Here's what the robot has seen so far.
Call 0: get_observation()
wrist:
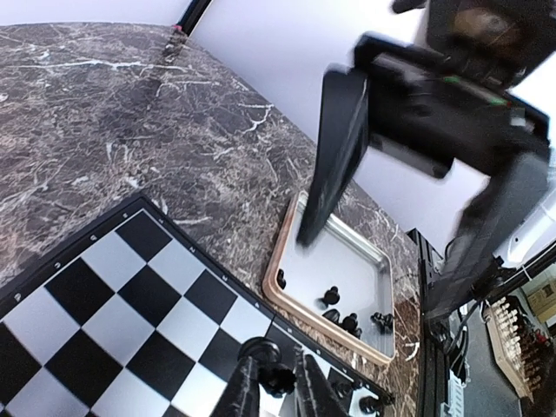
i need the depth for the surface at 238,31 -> 59.5 cm
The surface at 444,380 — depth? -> 32.4 cm
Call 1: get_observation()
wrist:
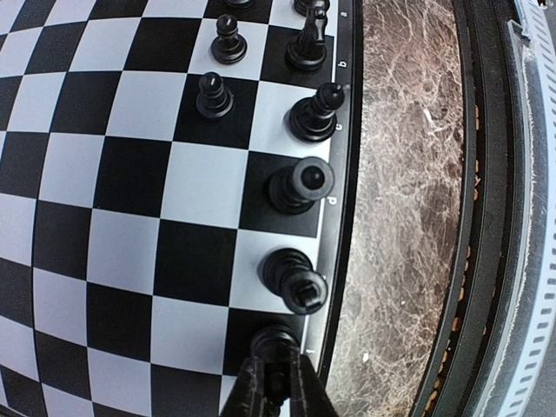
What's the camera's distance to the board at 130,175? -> 11.3 cm
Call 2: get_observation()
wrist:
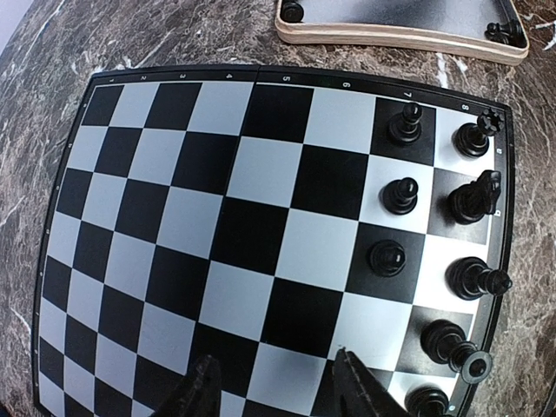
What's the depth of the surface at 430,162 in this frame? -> 12.4 cm
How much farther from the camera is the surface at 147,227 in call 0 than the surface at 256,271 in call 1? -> 8.4 cm
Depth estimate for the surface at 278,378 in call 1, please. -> 8.1 cm
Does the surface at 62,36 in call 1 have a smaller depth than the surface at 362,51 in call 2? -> yes
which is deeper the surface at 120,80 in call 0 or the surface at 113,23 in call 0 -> the surface at 113,23 in call 0
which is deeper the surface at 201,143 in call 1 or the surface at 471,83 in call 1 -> the surface at 471,83 in call 1
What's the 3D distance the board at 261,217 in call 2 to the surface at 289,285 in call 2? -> 3.3 cm
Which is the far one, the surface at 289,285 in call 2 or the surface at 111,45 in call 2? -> the surface at 111,45 in call 2
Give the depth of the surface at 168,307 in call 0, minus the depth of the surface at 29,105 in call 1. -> 6.4 cm
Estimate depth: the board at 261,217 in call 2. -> 13.7 cm
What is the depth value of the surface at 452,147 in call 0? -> 11.3 cm
